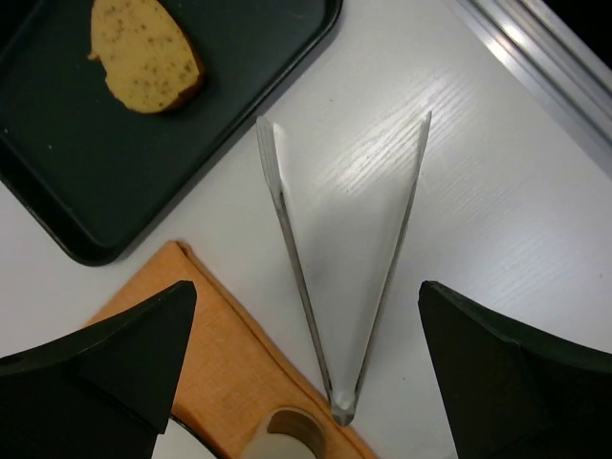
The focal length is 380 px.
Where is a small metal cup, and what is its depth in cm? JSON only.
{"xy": [288, 435], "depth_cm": 30.7}
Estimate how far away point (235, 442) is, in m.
0.363
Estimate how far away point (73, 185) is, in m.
0.366
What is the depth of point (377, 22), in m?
0.300
